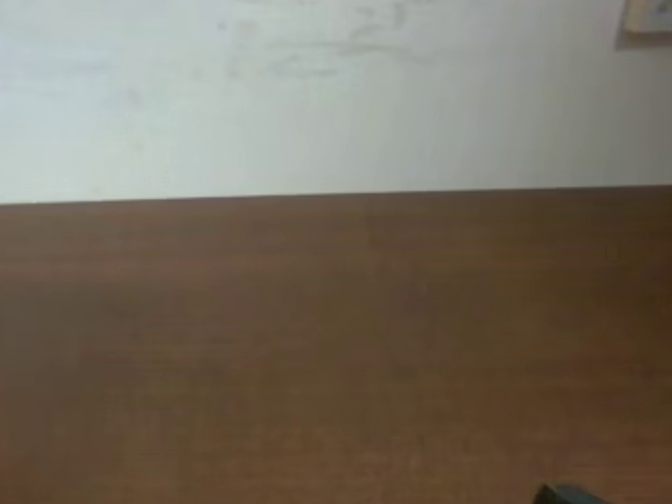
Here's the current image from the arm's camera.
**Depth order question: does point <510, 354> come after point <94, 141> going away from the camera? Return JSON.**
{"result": false}

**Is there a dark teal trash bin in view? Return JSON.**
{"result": false}

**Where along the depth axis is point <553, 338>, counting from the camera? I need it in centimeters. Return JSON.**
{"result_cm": 43.8}

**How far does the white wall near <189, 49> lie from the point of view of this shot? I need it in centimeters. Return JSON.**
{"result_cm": 54.7}

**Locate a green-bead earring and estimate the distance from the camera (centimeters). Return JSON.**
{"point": null, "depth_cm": null}

